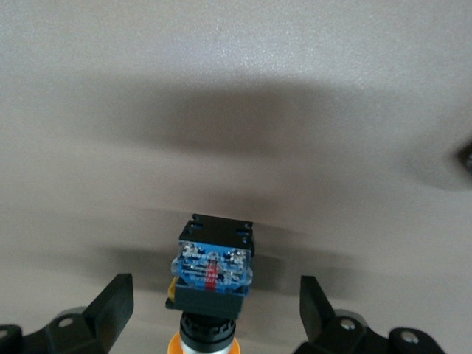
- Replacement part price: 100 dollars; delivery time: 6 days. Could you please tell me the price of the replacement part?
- The replacement part costs 100 dollars.
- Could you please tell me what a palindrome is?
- A palindrome is a word or phrase that reads the same forwards and backwards, such as "level".
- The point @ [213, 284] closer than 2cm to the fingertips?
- no
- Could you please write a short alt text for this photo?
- A small device with a clear blue middle section sits between two black gripper fingers against a plain pale surface.
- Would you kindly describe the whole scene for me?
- A plain, pale grey surface fills most of the view, with soft shadows across it. At the bottom, a small part with black ends and a translucent blue middle stands between two black gripper fingers, with some orange and white below it. A dark object is just visible at the right edge.
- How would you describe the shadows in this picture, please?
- Soft and blurry-edged.
